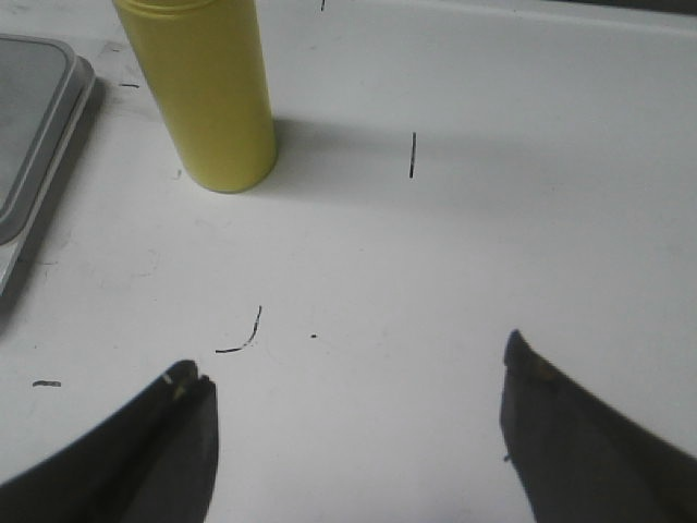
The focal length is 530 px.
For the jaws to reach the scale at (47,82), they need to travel 0.192 meters to the left, 0.050 meters up and 0.255 meters forward.
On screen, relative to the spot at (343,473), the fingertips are higher.
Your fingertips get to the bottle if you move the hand 0.070 meters to the left, 0.070 meters up and 0.160 meters forward.
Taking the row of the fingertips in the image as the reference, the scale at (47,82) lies above it.
